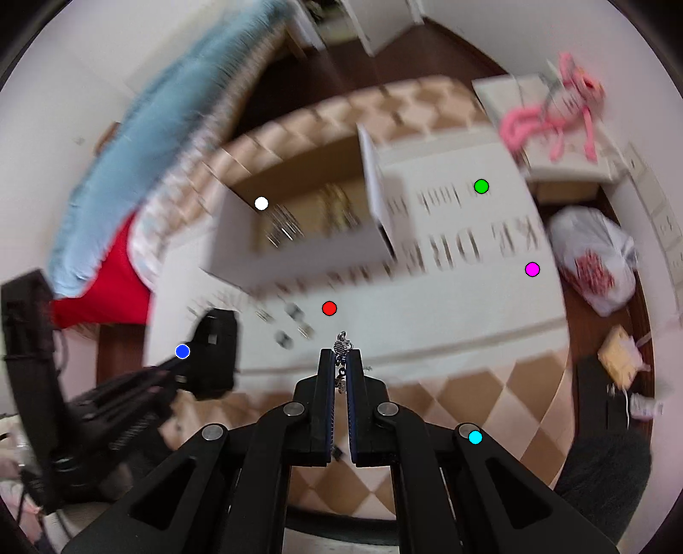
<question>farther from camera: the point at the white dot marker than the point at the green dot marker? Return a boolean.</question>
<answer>True</answer>
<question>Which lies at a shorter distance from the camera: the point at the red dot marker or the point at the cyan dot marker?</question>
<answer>Looks like the point at the cyan dot marker.</answer>
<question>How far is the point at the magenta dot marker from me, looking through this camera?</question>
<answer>Depth: 7.7 in.</answer>
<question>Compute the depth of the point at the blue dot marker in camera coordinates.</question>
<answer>The point at the blue dot marker sits about 6.8 in away.</answer>
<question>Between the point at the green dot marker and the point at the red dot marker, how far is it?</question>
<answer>It's about 8.2 in.</answer>
